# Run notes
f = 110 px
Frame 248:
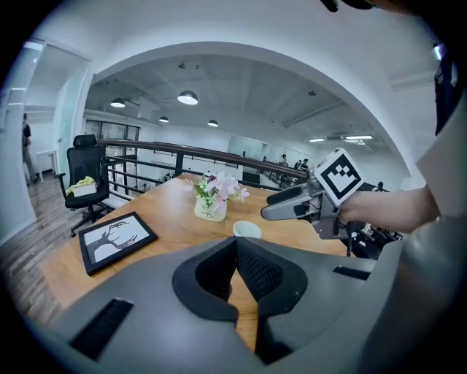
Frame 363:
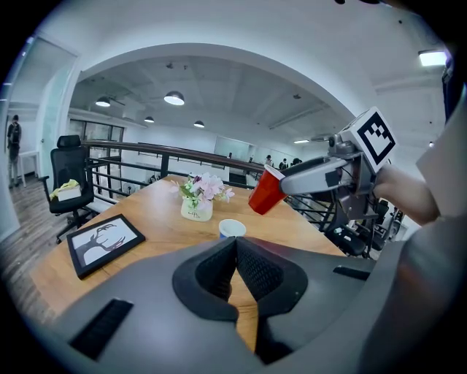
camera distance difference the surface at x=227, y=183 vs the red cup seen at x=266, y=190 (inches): 37
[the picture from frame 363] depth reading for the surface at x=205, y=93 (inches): 137
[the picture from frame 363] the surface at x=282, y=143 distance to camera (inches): 221
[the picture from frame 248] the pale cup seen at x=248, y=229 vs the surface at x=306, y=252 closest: surface at x=306, y=252
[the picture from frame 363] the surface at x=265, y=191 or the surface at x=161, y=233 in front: surface at x=265, y=191
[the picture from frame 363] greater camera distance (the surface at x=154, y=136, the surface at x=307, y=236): surface at x=154, y=136
